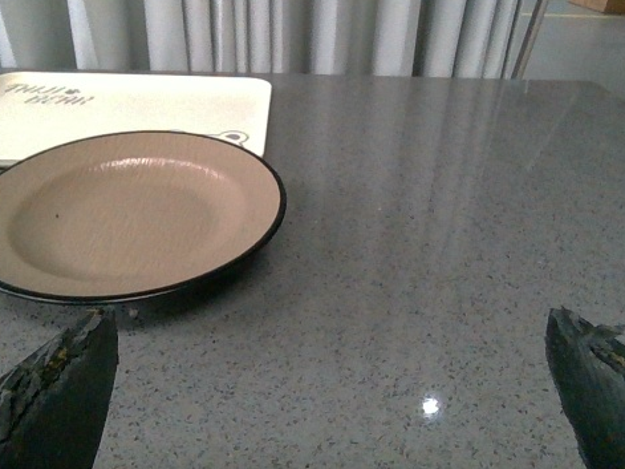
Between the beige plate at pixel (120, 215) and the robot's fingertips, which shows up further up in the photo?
The beige plate at pixel (120, 215).
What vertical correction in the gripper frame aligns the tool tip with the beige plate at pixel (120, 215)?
Down 0.147 meters.
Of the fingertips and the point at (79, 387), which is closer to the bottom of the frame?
The point at (79, 387).
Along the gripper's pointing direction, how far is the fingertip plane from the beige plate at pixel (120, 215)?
0.280 meters.
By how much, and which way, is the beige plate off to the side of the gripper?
Left 0.133 meters.
